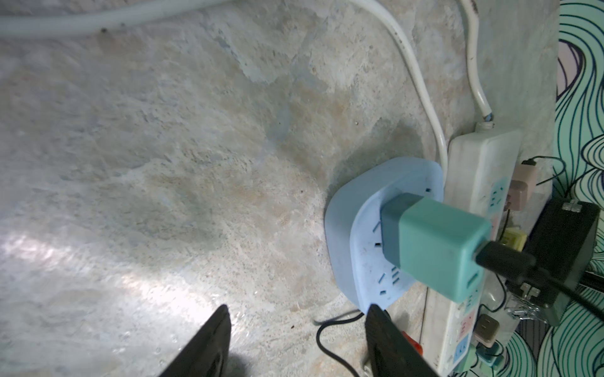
Query: How far ahead, along the approach direction, is the white power strip near [483, 152] from the gripper fingers? In mm, please. Roughly is fine.
Result: 115 millimeters
Query: How much left-right adjustment before the fingers are lined up with the white power strip near [483, 152]? In mm, please. Roughly is fine.
Result: right 161 millimeters
